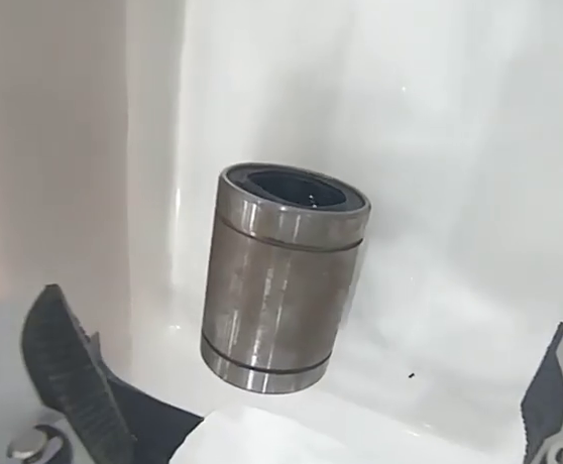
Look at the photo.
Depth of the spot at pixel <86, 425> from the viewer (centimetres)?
I'd say 8.7 centimetres.
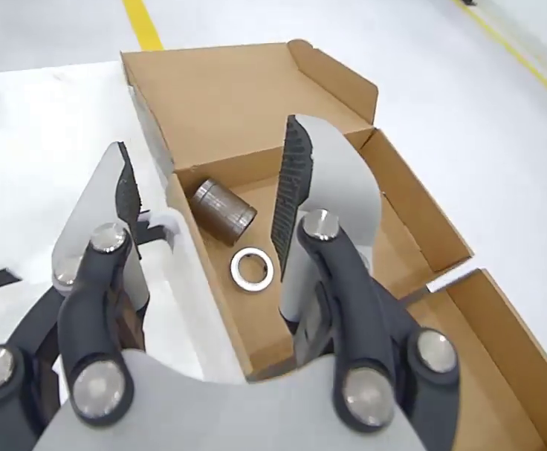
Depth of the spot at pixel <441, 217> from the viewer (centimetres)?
I'd say 48.4 centimetres.
